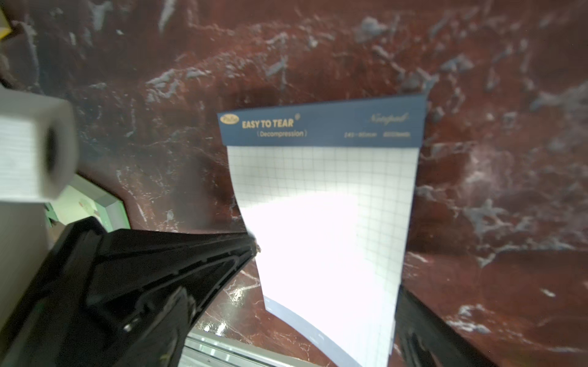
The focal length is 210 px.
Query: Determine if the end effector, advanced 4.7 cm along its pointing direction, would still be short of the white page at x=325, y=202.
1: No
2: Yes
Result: 1
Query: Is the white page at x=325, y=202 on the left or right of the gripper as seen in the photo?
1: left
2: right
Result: 2
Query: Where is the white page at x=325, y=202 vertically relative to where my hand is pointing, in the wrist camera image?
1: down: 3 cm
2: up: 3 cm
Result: 2
